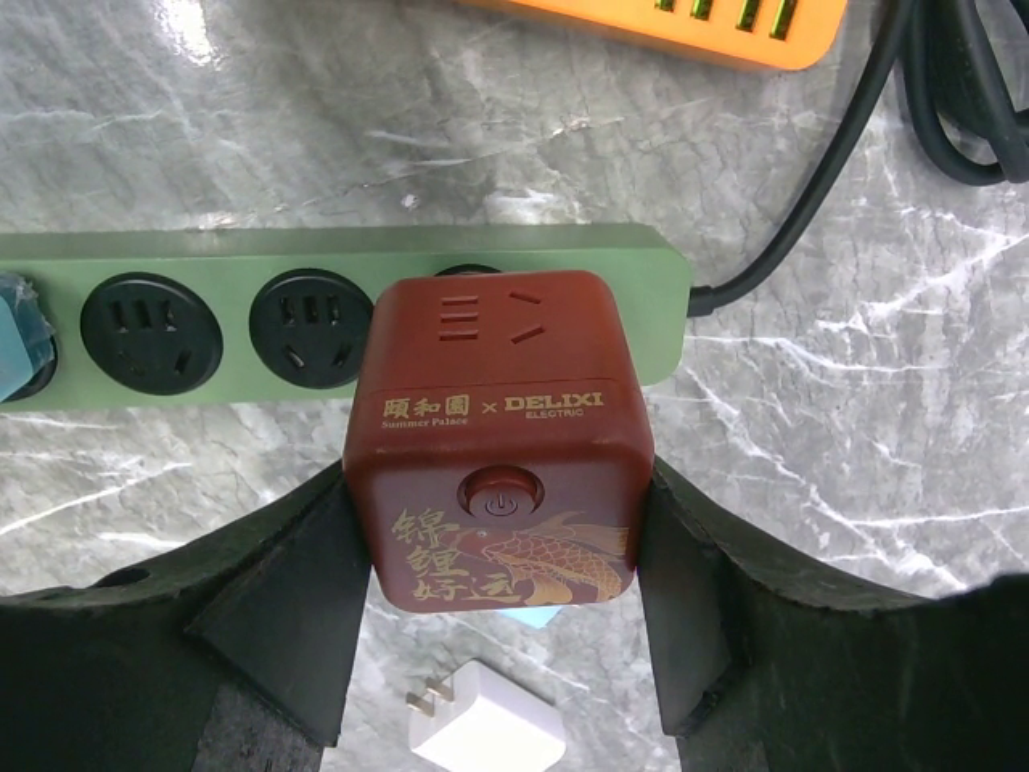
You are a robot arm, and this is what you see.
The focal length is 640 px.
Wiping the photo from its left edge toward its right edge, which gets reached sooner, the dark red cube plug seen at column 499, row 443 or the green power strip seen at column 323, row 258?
The green power strip.
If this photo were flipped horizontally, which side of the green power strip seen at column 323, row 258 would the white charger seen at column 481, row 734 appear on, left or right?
Left.
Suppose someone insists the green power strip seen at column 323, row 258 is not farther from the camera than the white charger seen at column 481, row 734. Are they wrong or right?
Right.
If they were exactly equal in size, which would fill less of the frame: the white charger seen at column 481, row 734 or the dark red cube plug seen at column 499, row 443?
The white charger.
